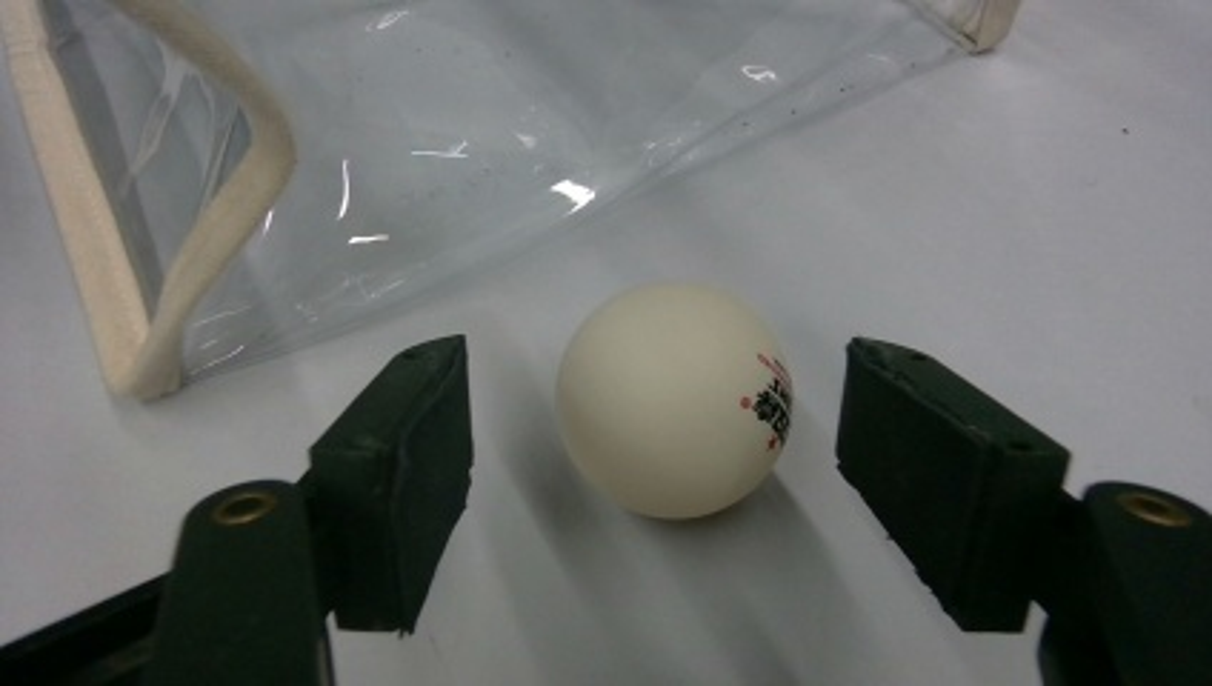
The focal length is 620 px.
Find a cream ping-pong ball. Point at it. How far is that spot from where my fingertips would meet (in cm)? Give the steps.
Where the fingertips would meet: pixel (653, 378), depth ≈ 11.2 cm
Cream ping-pong ball: pixel (676, 378), depth ≈ 9.1 cm
Ahead = object depth - fingertip depth = 9.1 - 11.2 = -2.1 cm
Right of the fingertips ≈ 0.2 cm
Down from the fingertips ≈ -0.1 cm
Distance = √(ahead² + right² + down²) = √((-2.1)² + 0.2² + (-0.1)²) = 2.1 cm
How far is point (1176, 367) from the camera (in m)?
0.13
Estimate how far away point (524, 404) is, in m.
0.13
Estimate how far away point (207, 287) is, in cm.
10.6
